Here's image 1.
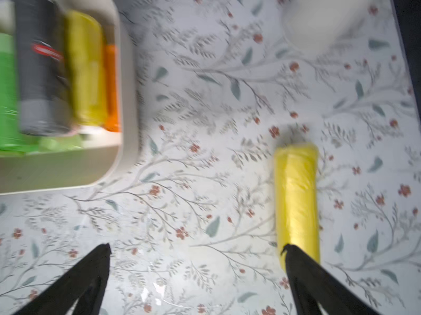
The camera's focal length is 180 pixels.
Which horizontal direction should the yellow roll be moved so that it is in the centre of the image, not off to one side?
left
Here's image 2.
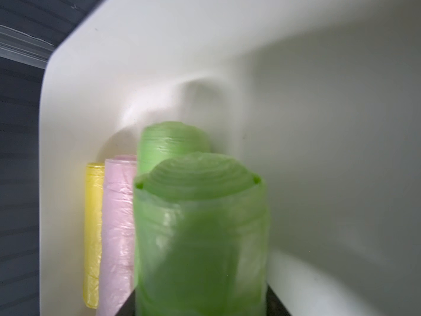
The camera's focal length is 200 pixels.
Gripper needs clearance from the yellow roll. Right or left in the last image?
right
